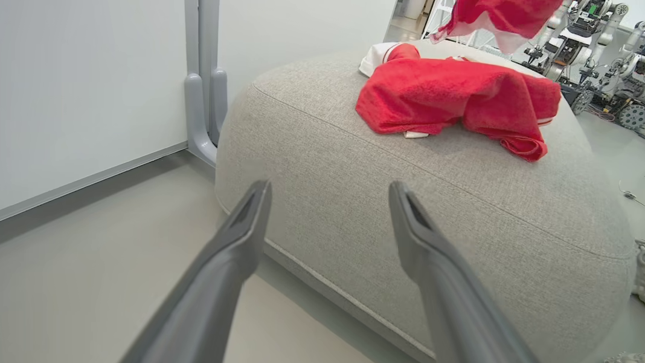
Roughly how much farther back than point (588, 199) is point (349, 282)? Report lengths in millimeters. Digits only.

92

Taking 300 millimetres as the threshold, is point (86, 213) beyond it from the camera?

Yes.

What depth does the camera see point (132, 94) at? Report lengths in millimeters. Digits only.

536

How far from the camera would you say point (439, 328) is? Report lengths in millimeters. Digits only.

68

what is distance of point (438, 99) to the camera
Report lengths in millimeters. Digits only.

305

